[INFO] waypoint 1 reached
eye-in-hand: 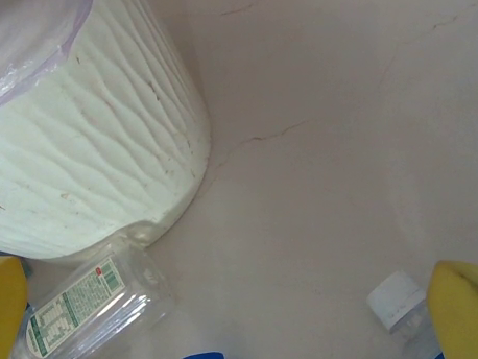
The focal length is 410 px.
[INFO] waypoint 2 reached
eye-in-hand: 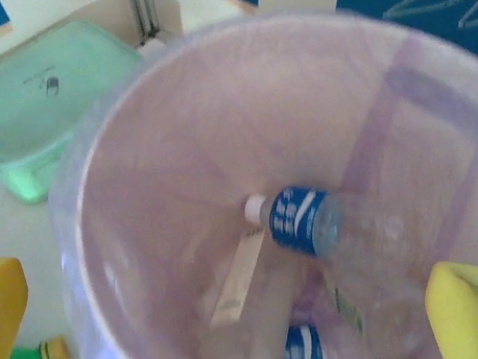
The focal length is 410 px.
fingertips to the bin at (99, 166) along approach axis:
13.0 centimeters
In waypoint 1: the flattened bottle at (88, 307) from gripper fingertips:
21.8 centimeters
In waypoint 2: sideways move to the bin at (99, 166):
7.2 centimeters left
